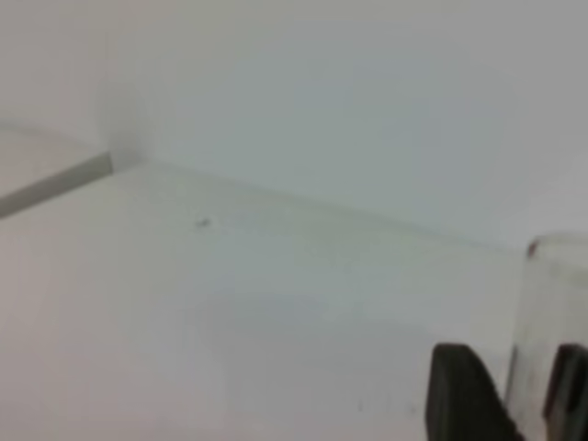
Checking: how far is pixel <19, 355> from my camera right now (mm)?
Somewhere near 272 mm.

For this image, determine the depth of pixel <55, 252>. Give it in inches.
Roughly 14 in.

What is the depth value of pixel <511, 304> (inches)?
Around 12 in.

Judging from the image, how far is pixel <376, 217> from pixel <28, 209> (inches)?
I'd say 10 in.

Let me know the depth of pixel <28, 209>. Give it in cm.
I'd estimate 42 cm.

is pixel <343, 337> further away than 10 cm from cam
yes

